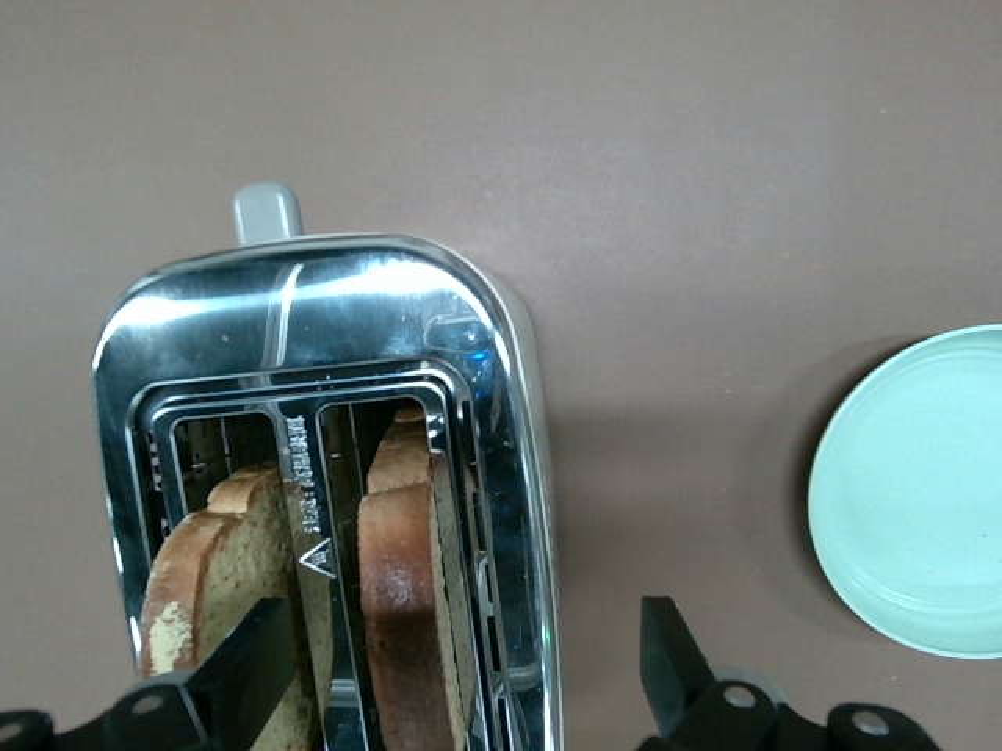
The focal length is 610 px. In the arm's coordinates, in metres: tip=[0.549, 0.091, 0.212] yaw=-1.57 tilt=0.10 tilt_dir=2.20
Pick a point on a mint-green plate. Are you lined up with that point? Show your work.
Mint-green plate: at (905, 476)
Spot straight below the gripper: (484, 550)
Error right in the image: about 0.236 m
Error up in the image: about -0.029 m (measured in the arm's xy plane; from this camera angle, the point appears above the landing spot)
Image right, in the arm's axes = (cos(yaw), sin(yaw)) = (cos(-1.57), sin(-1.57)) = (0.001, -1.000)
Image up, in the arm's axes = (-sin(yaw), cos(yaw)) = (1.000, 0.001)
Move = error right * image right + error up * image up = 0.236 * (0.001, -1.000) + (-0.029) * (1.000, 0.001) = (-0.029, -0.236) m
Goal = tip + move = (0.549, 0.091) + (-0.029, -0.236) = (0.520, -0.145) m
Length of the move = sqrt((-0.029)^2 + (-0.236)^2) = 0.238 m
Lined up (within 0.02 m)? 0.238 >= 0.02, so no
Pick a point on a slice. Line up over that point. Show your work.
Slice: at (224, 559)
Spot straight below the gripper: (484, 550)
Error right in the image: about -0.076 m
Error up in the image: about 0.008 m
Image right, in the arm's axes = (cos(yaw), sin(yaw)) = (cos(-1.57), sin(-1.57)) = (0.001, -1.000)
Image up, in the arm's axes = (-sin(yaw), cos(yaw)) = (1.000, 0.001)
Move = error right * image right + error up * image up = -0.076 * (0.001, -1.000) + 0.008 * (1.000, 0.001) = (0.008, 0.076) m
Goal = tip + move = (0.549, 0.091) + (0.008, 0.076) = (0.557, 0.167) m
Length of the move = sqrt(0.008^2 + 0.076^2) = 0.076 m
Lined up to begin with (within 0.02 m)? 0.076 >= 0.02, so no
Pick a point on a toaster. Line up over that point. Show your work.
Toaster: at (276, 351)
Spot straight below the gripper: (484, 550)
Error right in the image: about -0.066 m
Error up in the image: about 0.069 m
Image right, in the arm's axes = (cos(yaw), sin(yaw)) = (cos(-1.57), sin(-1.57)) = (0.001, -1.000)
Image up, in the arm's axes = (-sin(yaw), cos(yaw)) = (1.000, 0.001)
Move = error right * image right + error up * image up = -0.066 * (0.001, -1.000) + 0.069 * (1.000, 0.001) = (0.069, 0.066) m
Goal = tip + move = (0.549, 0.091) + (0.069, 0.066) = (0.618, 0.157) m
Length of the move = sqrt(0.069^2 + 0.066^2) = 0.095 m
Lined up to begin with (within 0.02 m)? 0.095 >= 0.02, so no
